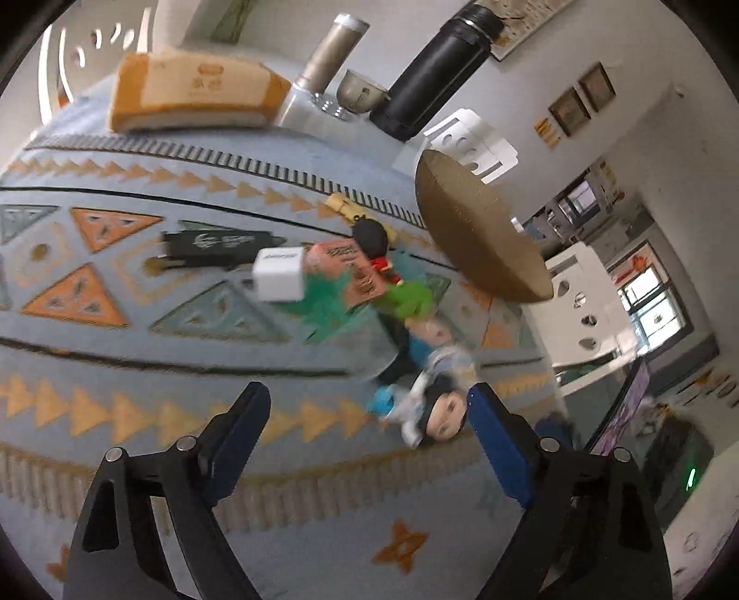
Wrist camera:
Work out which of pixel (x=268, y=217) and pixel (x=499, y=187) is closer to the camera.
pixel (x=268, y=217)

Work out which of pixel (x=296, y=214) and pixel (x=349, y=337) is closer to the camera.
pixel (x=349, y=337)

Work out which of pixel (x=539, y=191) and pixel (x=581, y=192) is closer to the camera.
pixel (x=539, y=191)

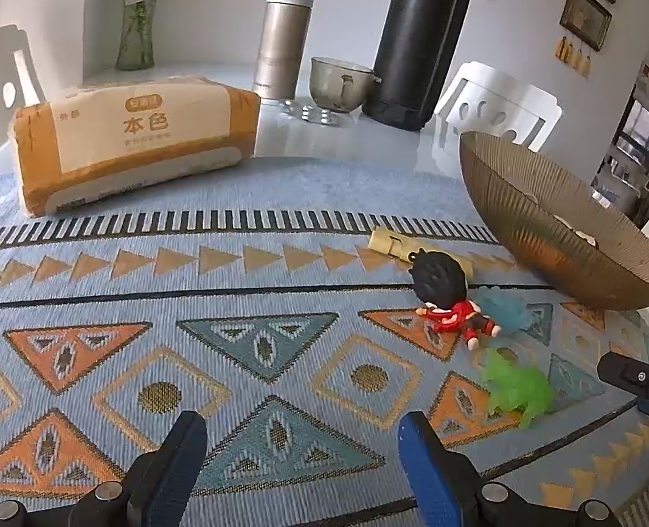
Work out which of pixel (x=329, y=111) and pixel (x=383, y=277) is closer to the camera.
pixel (x=383, y=277)

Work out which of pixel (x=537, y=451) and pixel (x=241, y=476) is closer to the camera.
pixel (x=241, y=476)

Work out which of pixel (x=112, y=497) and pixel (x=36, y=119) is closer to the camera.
pixel (x=112, y=497)

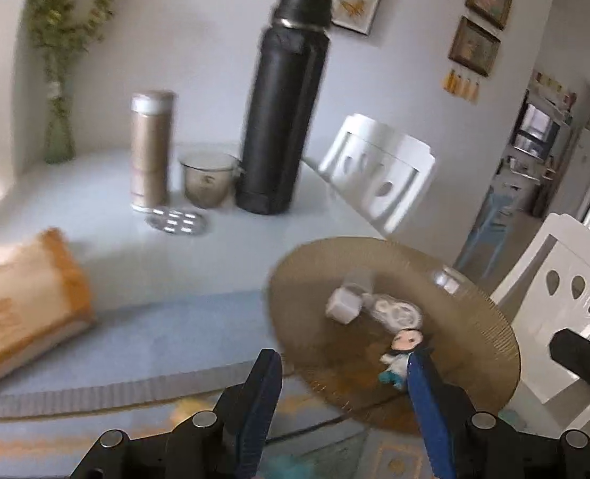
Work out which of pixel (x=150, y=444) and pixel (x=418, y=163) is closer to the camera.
pixel (x=150, y=444)

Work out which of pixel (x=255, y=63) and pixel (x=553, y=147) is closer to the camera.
pixel (x=255, y=63)

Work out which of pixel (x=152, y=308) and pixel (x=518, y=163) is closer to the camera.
pixel (x=152, y=308)

